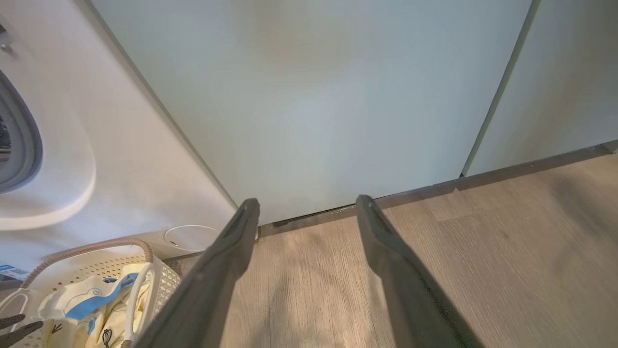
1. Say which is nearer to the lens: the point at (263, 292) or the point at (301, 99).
the point at (301, 99)
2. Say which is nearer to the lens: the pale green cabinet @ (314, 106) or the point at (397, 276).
the point at (397, 276)
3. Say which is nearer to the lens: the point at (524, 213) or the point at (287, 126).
the point at (287, 126)
